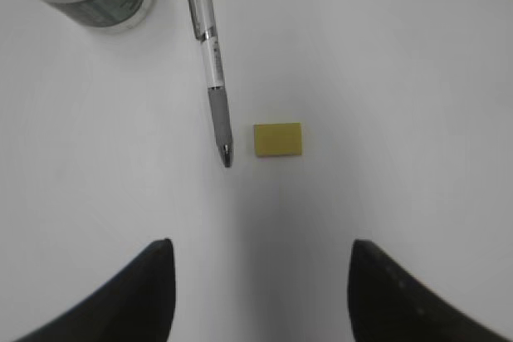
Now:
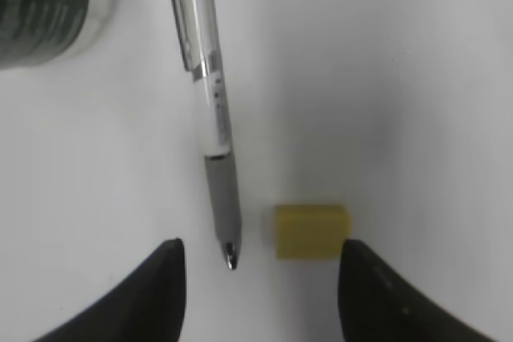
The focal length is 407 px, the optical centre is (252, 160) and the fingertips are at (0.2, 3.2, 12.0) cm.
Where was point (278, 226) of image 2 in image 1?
[257, 136]
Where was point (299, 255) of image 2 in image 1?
[272, 152]
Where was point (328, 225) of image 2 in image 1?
[289, 131]
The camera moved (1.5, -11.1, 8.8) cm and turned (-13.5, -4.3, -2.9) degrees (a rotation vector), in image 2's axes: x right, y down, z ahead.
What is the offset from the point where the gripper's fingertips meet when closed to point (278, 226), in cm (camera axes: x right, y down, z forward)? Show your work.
In image 1: (257, 136)
Lens distortion: small
Without the rotation = (257, 136) rotated by (13.5, 4.3, 2.9) degrees = (292, 37)
Disparity in y = 37 - 226 = -189 px
Pixels from centre = 37 - 160 = -123 px
Depth = (focal length * move down - pixels from centre * move ahead) / disparity = (407 * (-11.1) - (-123) * 8.8) / (-189) = (-4517.7 - (-1082.4)) / (-189) = -3435.3 / (-189) = 18.2 cm
Right of the camera = (x - centre x) * depth / focal length = (278 - 252) * 18.2 / 407 = 1.2 cm
Down from the camera = (y - centre y) * depth / focal length = (226 - 160) * 18.2 / 407 = 3.0 cm
From the fingertips = (right, down, depth) - fingertips = (1.2, 3.0, 18.2) - (0.2, 3.2, 12.0) = (1.0, -0.2, 6.2) cm
Would closing now pinch that exact spot? no
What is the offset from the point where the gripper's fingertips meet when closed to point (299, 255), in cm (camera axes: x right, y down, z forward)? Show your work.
In image 1: (272, 152)
Lens distortion: small
Without the rotation = (272, 152) rotated by (13.5, 4.3, 2.9) degrees = (307, 55)
Disparity in y = 55 - 255 = -200 px
Pixels from centre = 55 - 160 = -105 px
Depth = (focal length * move down - pixels from centre * move ahead) / disparity = (407 * (-11.1) - (-105) * 8.8) / (-200) = (-4517.7 - (-924)) / (-200) = -3593.7 / (-200) = 18.0 cm
Right of the camera = (x - centre x) * depth / focal length = (299 - 252) * 18.0 / 407 = 2.1 cm
Down from the camera = (y - centre y) * depth / focal length = (255 - 160) * 18.0 / 407 = 4.2 cm
From the fingertips = (right, down, depth) - fingertips = (2.1, 4.2, 18.0) - (0.2, 3.2, 12.0) = (1.9, 1.0, 6.0) cm
Would closing now pinch that exact spot? no
